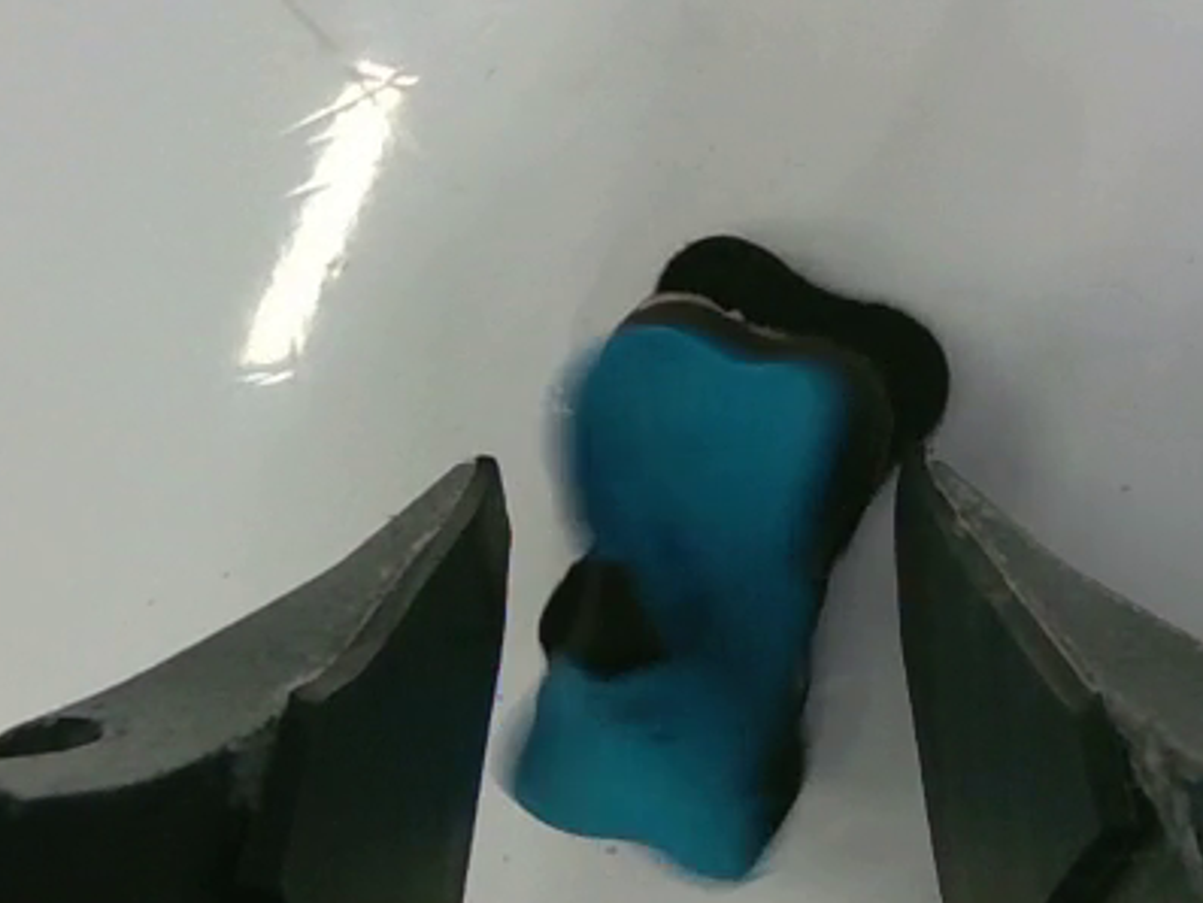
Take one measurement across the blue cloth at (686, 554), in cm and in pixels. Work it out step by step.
Actual size ≈ 5.8 cm
Edge pixels: (640, 841), (721, 345)
Size in the image = √((721 - 640)² + (841 - 345)²) = 503 px
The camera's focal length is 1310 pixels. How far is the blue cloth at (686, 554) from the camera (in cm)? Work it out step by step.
Distance = focal length × actual size / size in the image = 1310 × 5.8 / 503 = 15.1 cm
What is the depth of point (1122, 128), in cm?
15.5
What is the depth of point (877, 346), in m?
0.162
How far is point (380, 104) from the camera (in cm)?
17.1
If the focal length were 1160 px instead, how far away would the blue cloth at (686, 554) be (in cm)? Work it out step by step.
Distance = focal length × actual size / size in the image = 1160 × 5.8 / 503 = 13.4 cm
